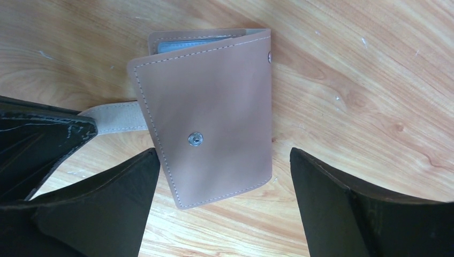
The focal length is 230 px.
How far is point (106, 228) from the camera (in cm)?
8.4
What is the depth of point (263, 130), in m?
0.153
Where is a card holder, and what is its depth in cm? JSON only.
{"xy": [202, 83], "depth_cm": 12.9}
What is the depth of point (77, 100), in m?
0.150
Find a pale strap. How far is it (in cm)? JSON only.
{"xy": [117, 117], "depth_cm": 15.6}
